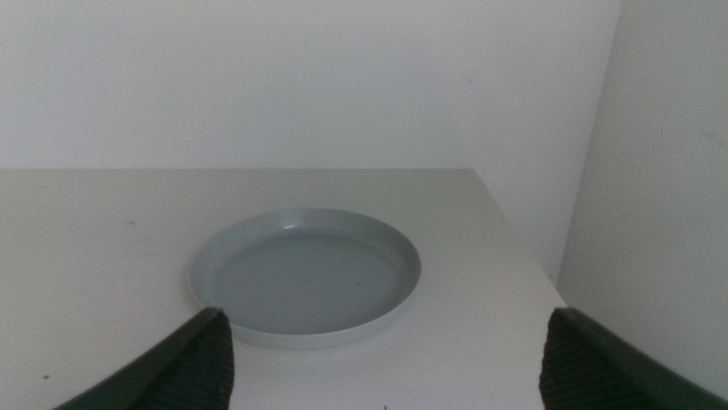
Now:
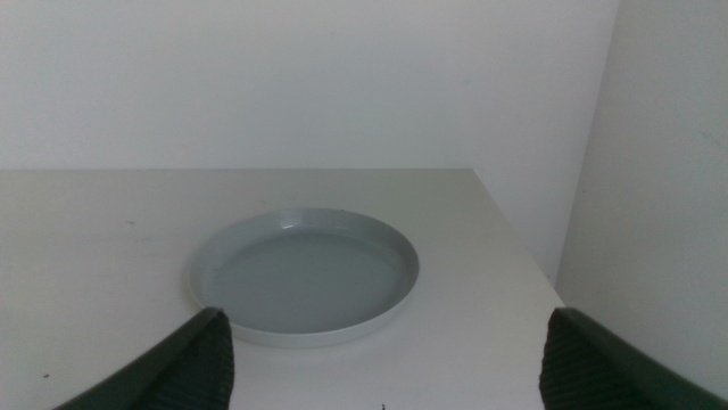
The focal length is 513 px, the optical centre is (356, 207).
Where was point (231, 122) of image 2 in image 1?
[232, 122]
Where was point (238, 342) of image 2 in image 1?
[238, 342]
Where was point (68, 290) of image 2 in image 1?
[69, 291]
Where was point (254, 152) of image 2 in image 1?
[255, 152]
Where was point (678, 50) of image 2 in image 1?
[680, 50]
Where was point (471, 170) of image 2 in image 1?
[472, 170]
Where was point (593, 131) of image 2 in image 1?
[594, 131]
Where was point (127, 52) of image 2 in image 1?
[128, 52]
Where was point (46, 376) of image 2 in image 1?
[45, 377]
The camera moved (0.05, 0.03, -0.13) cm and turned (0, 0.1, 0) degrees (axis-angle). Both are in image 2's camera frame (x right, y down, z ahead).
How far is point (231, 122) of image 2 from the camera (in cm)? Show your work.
Same point in image 1: (232, 122)
Lens distortion: small
Corrected for the turn = (232, 122) rotated by (0, -0.1, 0) degrees = (231, 122)
Shift in x = 231 - 231 = 0 px, too small to triangulate
Depth by eye ≈ 61.2 cm
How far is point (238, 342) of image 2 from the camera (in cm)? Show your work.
Same point in image 1: (238, 342)
Lens distortion: small
Corrected for the turn = (238, 342) rotated by (0, -0.1, 0) degrees = (237, 342)
Shift in x = 237 - 238 = -1 px, too small to triangulate
Depth by eye ≈ 36.0 cm
